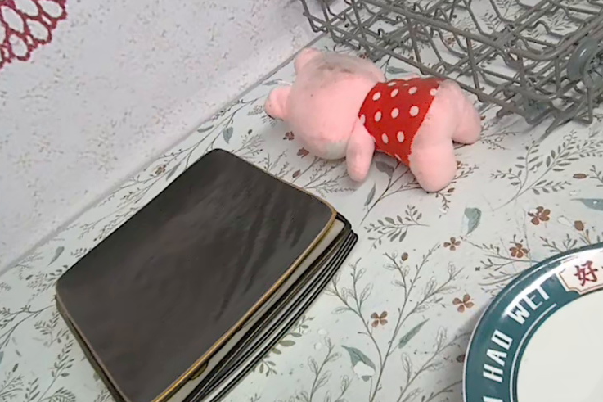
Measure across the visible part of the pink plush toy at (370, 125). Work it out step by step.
Actual size ≈ 9.6 cm
Opposite edges: (356, 181), (383, 75)
Apparent size = √((383 − 356)² + (181 − 75)²) = 109 px
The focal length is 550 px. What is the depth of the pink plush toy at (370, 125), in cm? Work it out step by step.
Distance = focal length × actual size ÷ apparent size = 550 × 9.6 ÷ 109 = 48.4 cm
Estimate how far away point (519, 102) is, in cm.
51.3
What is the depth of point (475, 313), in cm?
39.1
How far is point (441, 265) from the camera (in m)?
0.429
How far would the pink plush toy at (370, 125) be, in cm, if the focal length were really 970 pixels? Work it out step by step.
Distance = focal length × actual size ÷ apparent size = 970 × 9.6 ÷ 109 = 85.4 cm
